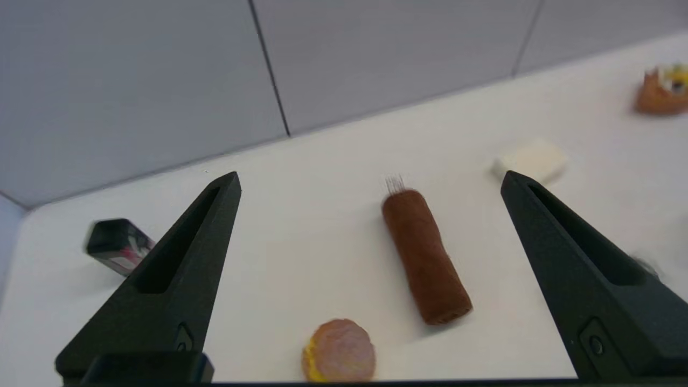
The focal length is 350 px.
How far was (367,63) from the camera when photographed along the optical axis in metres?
0.50

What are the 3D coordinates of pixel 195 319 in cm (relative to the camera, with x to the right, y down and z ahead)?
(-3.5, 3.0, 8.1)

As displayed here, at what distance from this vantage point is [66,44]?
36.6cm

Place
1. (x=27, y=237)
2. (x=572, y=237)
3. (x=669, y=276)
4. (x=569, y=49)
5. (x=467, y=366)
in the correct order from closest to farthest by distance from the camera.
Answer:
(x=572, y=237) < (x=467, y=366) < (x=669, y=276) < (x=27, y=237) < (x=569, y=49)

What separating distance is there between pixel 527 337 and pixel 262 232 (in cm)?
34.4

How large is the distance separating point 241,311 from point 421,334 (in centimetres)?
21.3

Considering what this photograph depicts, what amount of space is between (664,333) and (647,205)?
519 mm

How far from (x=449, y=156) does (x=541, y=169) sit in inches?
4.87

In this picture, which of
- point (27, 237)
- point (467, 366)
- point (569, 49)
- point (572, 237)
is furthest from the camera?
point (569, 49)

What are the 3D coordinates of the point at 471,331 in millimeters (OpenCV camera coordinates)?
(142, 154, 387)

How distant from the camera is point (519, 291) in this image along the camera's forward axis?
16.03 inches

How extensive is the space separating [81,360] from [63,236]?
0.57 meters

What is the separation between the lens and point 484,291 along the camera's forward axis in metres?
0.41

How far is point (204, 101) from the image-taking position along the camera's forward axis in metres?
0.47

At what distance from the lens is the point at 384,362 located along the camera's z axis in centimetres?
37.6

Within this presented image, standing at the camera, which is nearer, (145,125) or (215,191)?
(215,191)

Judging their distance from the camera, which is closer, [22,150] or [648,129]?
[22,150]

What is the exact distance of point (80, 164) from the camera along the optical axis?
49.3 cm

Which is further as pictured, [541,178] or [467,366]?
[541,178]

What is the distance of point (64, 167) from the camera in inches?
19.29

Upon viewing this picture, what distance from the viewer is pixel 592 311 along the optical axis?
0.252ft

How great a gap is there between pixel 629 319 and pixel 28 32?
1.665 ft

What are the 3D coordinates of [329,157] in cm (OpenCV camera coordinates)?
(-2.2, -5.7, 54.2)
